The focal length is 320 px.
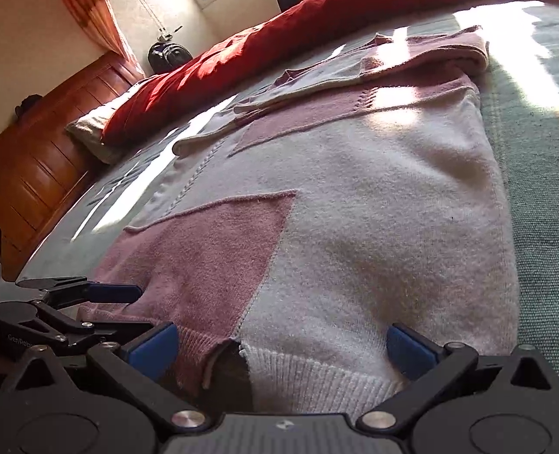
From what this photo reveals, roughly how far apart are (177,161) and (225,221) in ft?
0.89

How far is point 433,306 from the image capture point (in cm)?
13.0

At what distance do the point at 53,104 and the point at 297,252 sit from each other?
1.76 metres

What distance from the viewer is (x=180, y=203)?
37.1 centimetres

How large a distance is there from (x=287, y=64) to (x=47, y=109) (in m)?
1.34

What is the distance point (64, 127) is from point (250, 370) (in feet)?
5.64

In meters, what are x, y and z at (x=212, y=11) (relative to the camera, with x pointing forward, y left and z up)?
(2.334, 0.586, 1.902)

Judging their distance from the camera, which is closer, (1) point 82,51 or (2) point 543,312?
(2) point 543,312

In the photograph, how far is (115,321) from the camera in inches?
7.22

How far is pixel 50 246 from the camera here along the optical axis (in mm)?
859

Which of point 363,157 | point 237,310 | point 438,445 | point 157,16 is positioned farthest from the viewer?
point 157,16

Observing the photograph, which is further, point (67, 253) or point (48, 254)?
point (48, 254)

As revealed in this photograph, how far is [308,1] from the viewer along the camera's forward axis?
2.376 ft

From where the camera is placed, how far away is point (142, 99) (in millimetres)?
1202

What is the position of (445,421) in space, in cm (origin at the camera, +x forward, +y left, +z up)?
(4.9, -3.3, -3.8)

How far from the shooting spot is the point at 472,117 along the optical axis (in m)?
0.19

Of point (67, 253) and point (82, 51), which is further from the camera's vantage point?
point (82, 51)

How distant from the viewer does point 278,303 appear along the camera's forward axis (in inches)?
7.09

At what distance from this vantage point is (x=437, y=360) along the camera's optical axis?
85mm

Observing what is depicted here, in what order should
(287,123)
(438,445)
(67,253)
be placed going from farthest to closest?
(67,253) → (287,123) → (438,445)

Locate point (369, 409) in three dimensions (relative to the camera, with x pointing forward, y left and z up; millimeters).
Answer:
(111, -36, -72)

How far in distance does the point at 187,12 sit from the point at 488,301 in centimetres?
294.0

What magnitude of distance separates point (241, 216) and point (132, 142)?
1218 mm
